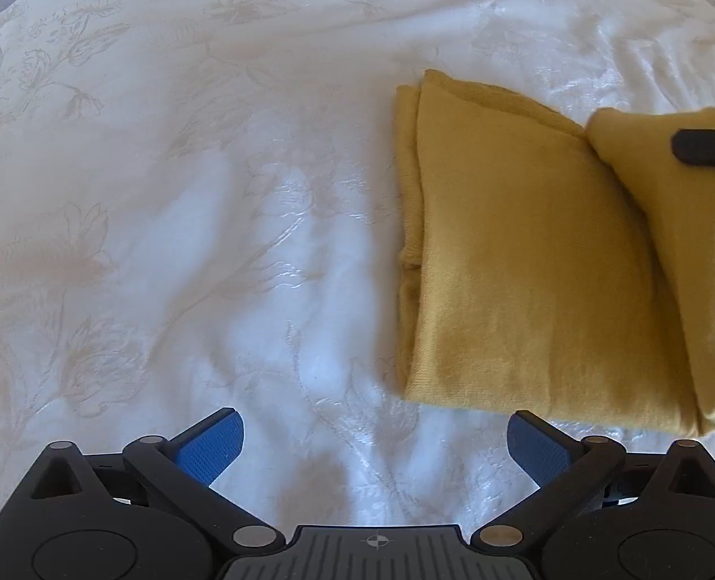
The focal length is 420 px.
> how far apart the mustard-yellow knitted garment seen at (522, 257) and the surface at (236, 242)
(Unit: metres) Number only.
0.159
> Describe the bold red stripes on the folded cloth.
The folded cloth has no red stripes; it is a plain mustard yellow.
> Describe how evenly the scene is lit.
Soft light, with dimmer, shadowed areas
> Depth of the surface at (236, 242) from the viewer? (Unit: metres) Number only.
0.211
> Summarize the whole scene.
A folded mustard-yellow fabric item lies on a pale bedspread with a subtle floral pattern. Part of the fabric is raised or folded over at the right, where a small dark object is partly in view. A black gripper with blue pads on its fingertips is visible along the bottom edge.
